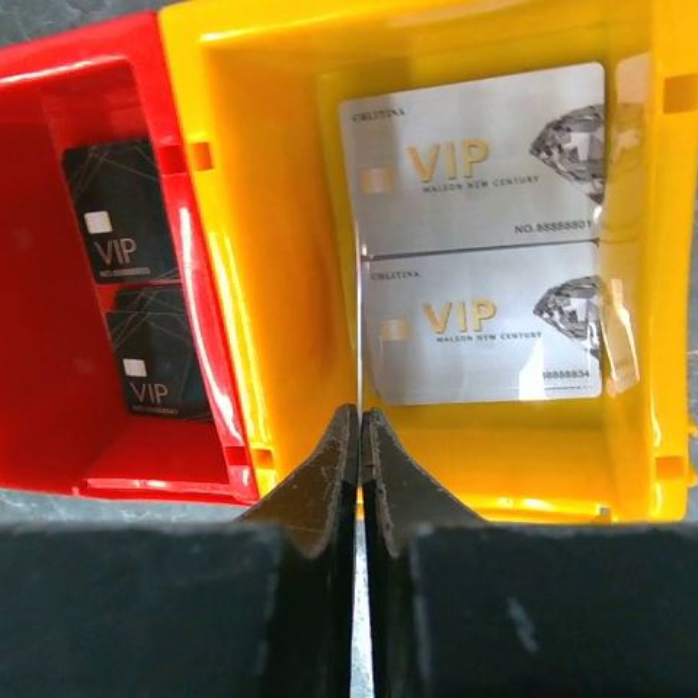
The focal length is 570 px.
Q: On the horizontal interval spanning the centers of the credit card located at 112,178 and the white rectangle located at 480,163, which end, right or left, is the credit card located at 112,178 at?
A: Left.
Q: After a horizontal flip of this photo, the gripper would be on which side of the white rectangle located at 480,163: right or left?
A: Right.
